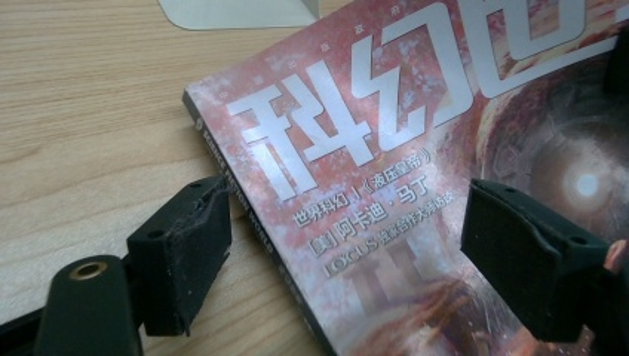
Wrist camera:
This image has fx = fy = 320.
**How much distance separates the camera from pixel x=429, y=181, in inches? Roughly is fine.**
4

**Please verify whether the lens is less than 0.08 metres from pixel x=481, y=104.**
nope

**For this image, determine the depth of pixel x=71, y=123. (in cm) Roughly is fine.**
11

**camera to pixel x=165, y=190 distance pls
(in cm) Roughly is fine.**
11

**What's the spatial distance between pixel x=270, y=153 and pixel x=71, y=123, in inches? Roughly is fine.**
3

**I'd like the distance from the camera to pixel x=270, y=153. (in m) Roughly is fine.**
0.10

